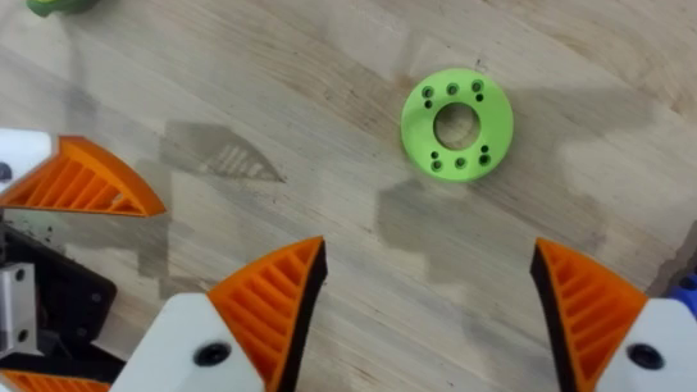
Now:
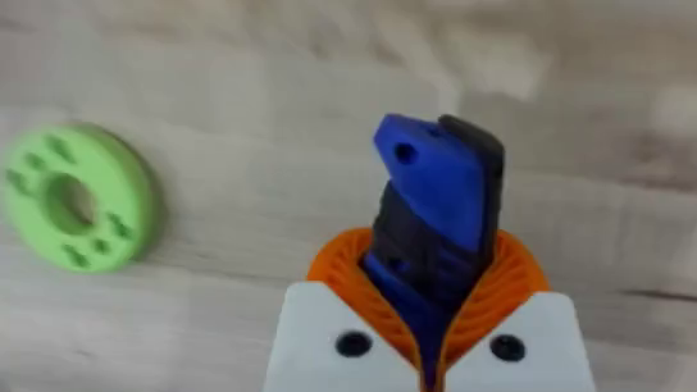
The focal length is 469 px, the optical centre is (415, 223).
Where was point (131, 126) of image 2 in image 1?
[518, 90]
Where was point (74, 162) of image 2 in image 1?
[480, 101]
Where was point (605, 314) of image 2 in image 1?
out of view
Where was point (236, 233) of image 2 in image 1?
[546, 191]
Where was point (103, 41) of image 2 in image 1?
[537, 28]
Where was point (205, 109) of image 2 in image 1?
[579, 103]
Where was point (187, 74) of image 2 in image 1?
[582, 76]
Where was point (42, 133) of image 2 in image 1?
[471, 73]
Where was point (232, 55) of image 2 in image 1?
[621, 78]
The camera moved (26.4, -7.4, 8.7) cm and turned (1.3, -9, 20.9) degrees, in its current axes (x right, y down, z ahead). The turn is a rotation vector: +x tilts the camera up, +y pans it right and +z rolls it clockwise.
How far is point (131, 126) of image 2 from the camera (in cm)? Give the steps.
Match in image 1: (518, 90)
Lens distortion: small
Corrected for the turn = (518, 90) rotated by (-1.3, 9, -20.9) degrees = (541, 54)
Parallax in x = 541 - 131 = 410 px
Pixels from centre = 541 - 415 = 126 px
Depth = (focal length × move right - pixels from centre × move ahead) / parallax = (469 × 26.4 - 126 × 8.7) / 410 = (12381.6 - 1096.2) / 410 = 11285.4 / 410 = 27.5 cm
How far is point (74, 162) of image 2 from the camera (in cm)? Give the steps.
Match in image 1: (480, 101)
Lens distortion: small
Corrected for the turn = (480, 101) rotated by (-1.3, 9, -20.9) degrees = (507, 80)
Parallax in x = 507 - 74 = 433 px
Pixels from centre = 507 - 415 = 92 px
Depth = (focal length × move right - pixels from centre × move ahead) / parallax = (469 × 26.4 - 92 × 8.7) / 433 = (12381.6 - 800.4) / 433 = 11581.2 / 433 = 26.7 cm
